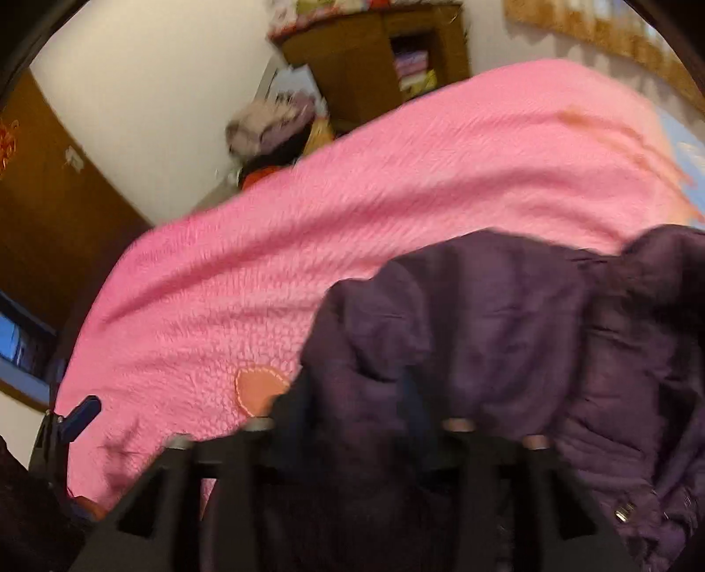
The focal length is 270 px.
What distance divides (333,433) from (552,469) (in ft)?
0.272

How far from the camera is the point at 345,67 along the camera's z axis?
3.198ft

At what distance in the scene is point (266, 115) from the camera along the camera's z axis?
109.4 cm

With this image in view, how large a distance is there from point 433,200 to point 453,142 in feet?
0.270

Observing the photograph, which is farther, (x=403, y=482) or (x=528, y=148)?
(x=528, y=148)

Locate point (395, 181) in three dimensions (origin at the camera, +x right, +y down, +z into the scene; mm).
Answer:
(34, -95, 203)

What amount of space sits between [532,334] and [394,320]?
0.068m

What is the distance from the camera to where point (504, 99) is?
23.1cm

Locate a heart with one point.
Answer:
[259, 390]

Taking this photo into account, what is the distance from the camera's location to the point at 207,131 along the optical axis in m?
1.105

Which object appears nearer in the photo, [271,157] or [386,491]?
[386,491]

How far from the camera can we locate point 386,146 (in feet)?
0.755

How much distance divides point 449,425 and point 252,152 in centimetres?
139.4

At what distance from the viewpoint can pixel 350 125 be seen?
4.158 feet

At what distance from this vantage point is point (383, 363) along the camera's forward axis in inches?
4.56

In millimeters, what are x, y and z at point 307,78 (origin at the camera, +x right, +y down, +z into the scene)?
(-266, -1251, 1124)

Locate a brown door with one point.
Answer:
[52, 211]

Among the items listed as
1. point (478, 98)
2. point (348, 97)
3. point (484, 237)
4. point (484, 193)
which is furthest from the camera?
point (348, 97)

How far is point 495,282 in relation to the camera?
115 millimetres
